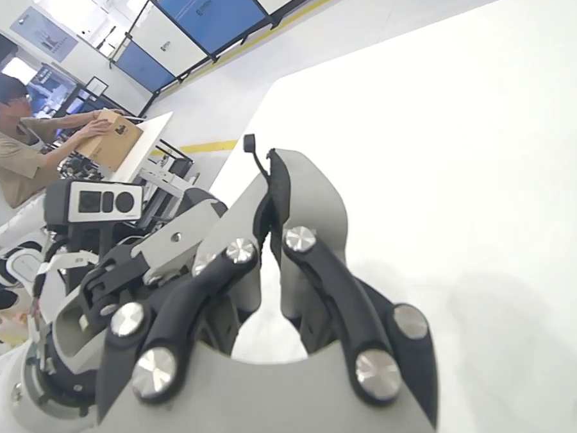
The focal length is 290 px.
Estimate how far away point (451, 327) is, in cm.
22.0
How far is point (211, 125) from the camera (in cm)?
263.8
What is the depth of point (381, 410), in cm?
5.3
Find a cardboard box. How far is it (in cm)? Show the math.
Position in the image: (108, 151)
Edges: (95, 162), (124, 118)
Apparent size = sqrt((124 - 95)^2 + (162 - 118)^2) = 53 px
Real size: about 29.1 cm
Distance = focal length * real size / apparent size = 290 * 29.1 / 53 = 159.2 cm
